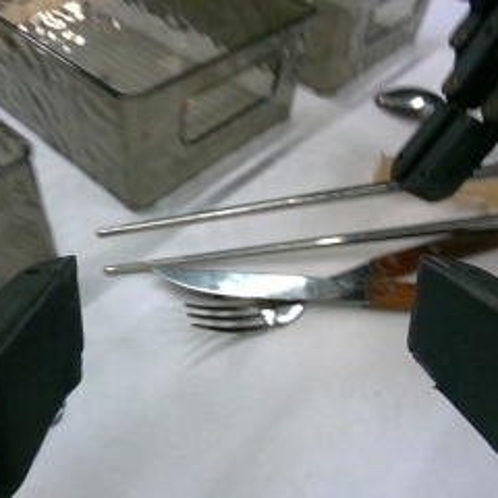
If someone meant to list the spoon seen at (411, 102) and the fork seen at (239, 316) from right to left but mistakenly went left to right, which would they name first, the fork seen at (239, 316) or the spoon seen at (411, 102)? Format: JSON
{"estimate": "the fork"}
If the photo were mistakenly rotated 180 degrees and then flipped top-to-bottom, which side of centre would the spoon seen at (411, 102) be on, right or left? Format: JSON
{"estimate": "left"}
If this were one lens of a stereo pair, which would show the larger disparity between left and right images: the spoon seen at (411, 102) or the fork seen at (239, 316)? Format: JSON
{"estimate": "the fork"}
